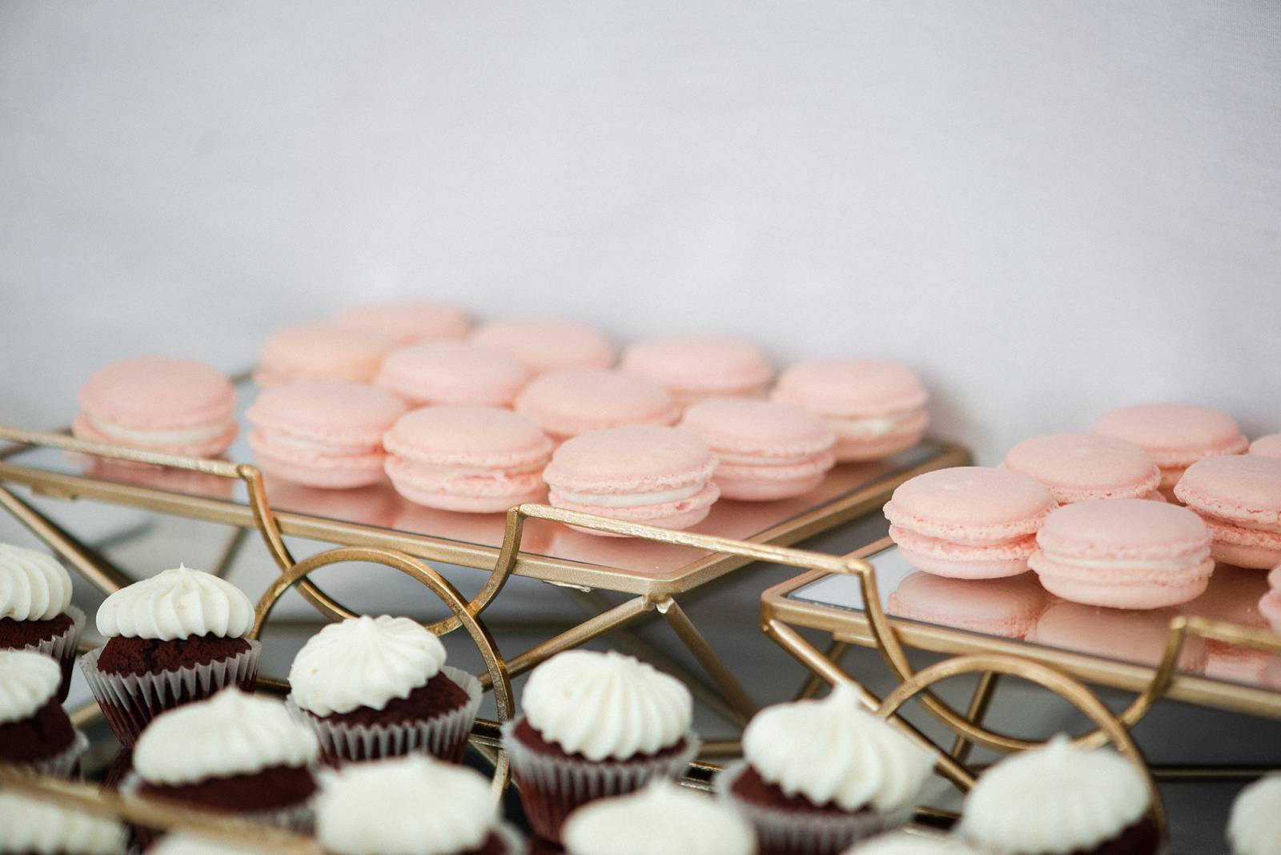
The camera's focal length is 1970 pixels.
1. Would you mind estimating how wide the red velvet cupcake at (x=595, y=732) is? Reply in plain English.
Roughly 4.7 cm.
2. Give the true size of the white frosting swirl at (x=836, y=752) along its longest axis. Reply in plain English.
That's around 4.4 cm.
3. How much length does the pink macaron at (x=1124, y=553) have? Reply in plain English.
About 4.6 cm.
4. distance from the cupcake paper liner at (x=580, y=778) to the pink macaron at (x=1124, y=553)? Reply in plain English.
roughly 15.1 cm
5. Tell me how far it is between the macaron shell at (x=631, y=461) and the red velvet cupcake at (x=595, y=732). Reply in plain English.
About 11.1 cm, straight-line.
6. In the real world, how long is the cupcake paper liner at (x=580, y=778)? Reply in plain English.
About 4.4 cm.
